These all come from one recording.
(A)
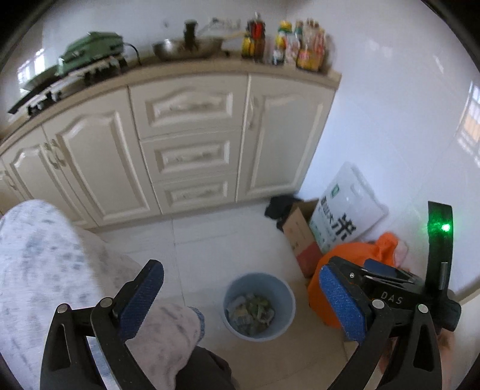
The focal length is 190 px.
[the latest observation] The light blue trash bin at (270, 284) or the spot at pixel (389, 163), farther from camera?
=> The light blue trash bin at (270, 284) is more distant.
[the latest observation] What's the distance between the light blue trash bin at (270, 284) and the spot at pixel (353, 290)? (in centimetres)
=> Close to 64.4 cm.
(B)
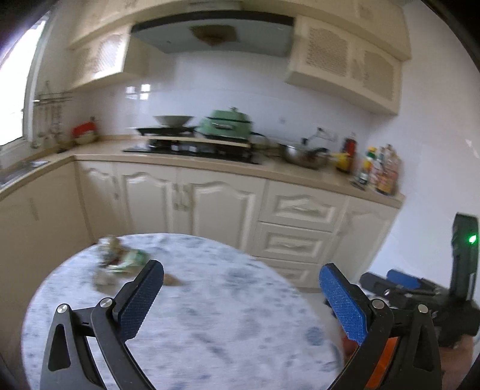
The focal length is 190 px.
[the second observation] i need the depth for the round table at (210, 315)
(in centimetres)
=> Somewhere near 26.5 cm.
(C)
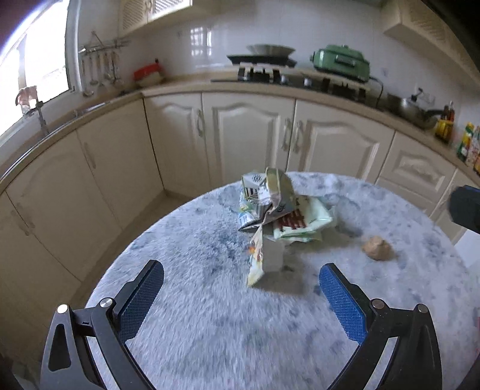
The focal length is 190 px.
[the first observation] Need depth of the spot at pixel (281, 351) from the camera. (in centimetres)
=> Close to 63.3 cm.
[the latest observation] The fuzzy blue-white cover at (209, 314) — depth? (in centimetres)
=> About 14.0 cm from the camera.
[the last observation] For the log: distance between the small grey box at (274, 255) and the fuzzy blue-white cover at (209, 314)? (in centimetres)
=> Best guess: 7.6 cm.
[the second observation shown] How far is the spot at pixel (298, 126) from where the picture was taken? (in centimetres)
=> Around 122.7 cm.
